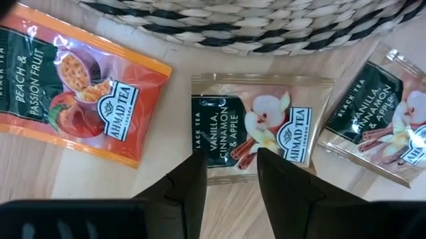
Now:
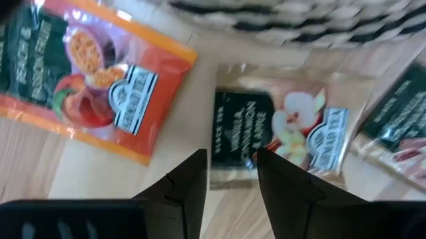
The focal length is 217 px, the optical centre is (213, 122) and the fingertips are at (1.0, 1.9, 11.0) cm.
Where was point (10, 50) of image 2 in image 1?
[9, 75]
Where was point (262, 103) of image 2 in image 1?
[234, 107]
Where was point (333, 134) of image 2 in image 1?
[300, 130]
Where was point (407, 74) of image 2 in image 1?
[362, 73]
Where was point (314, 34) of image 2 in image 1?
[274, 44]
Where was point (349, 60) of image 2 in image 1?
[308, 64]
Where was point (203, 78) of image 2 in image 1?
[179, 89]
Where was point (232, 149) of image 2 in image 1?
[211, 149]
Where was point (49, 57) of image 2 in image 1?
[43, 78]
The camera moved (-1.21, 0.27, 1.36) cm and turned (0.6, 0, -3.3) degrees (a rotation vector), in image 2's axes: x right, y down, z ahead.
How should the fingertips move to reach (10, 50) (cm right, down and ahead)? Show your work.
Same point in image 1: (9, 75)
Lens distortion: small
Without the rotation = (9, 75) rotated by (-0.6, 0, 3.3) degrees = (12, 66)
Disparity in y = 66 - 50 = 16 px
Pixels from centre = 66 - 122 = -56 px
Depth = (focal length * move down - pixels from centre * move ahead) / disparity = (217 * 0.27 - (-56) * 1.36) / 16 = (58.59 - (-76.16)) / 16 = 134.75 / 16 = 8.4 cm
Right of the camera = (x - centre x) * depth / focal length = (10 - 213) * 8.4 / 217 = -7.9 cm
Down from the camera = (y - centre y) * depth / focal length = (50 - 122) * 8.4 / 217 = -2.8 cm
From the fingertips = (right, down, depth) - fingertips = (-7.9, -2.8, 8.4) - (1.0, 1.9, 11.0) = (-8.9, -4.7, -2.6) cm
Would the fingertips close on that exact spot? no
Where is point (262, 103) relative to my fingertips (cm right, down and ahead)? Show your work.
Same point in image 1: (234, 107)
Lens distortion: small
Without the rotation = (234, 107) rotated by (-0.6, 0, 3.3) degrees = (235, 111)
Disparity in x = 235 - 262 = -27 px
Pixels from centre = 235 - 213 = 22 px
Depth = (focal length * move right - pixels from centre * move ahead) / disparity = (217 * (-1.21) - 22 * 1.36) / (-27) = (-262.57 - 29.92) / (-27) = -292.49 / (-27) = 10.8 cm
Right of the camera = (x - centre x) * depth / focal length = (262 - 213) * 10.8 / 217 = 2.4 cm
Down from the camera = (y - centre y) * depth / focal length = (103 - 122) * 10.8 / 217 = -0.9 cm
From the fingertips = (right, down, depth) - fingertips = (2.4, -0.9, 10.8) - (1.0, 1.9, 11.0) = (1.4, -2.8, -0.2) cm
Would the fingertips close on that exact spot? no
